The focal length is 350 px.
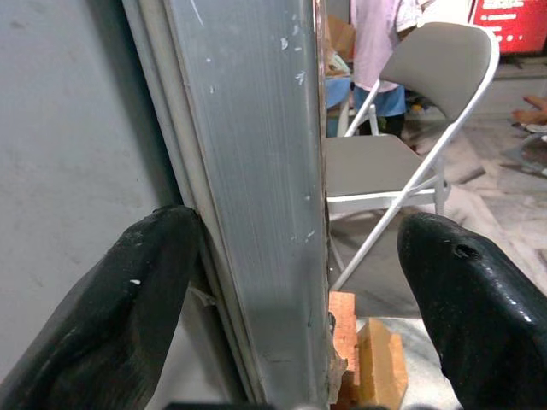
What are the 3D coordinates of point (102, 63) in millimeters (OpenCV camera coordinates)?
(-40, -33, 80)

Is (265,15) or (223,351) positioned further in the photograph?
(223,351)

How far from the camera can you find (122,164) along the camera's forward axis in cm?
9.2

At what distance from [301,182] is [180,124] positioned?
3.4 centimetres

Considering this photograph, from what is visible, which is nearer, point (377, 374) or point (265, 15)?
point (265, 15)

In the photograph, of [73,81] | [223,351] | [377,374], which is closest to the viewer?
[73,81]

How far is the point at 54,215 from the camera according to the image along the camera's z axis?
0.10 metres

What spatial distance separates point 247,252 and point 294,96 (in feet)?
0.16

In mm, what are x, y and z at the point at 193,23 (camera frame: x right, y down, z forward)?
(-17, -38, 72)

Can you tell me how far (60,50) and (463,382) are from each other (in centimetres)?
11.4

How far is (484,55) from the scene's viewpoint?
763 millimetres

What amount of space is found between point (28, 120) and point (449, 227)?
109 millimetres

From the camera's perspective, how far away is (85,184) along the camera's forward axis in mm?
95

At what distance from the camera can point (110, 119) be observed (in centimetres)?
8.7

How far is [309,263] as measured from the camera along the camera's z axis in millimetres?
113

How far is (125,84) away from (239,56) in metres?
0.03

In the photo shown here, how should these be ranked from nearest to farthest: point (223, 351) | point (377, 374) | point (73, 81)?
point (73, 81) → point (223, 351) → point (377, 374)

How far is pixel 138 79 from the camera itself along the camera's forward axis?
3.24 inches

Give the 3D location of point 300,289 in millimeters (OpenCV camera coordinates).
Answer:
(9, 29, 118)

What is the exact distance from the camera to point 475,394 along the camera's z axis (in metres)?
0.07

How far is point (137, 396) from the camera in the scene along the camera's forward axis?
0.07 meters
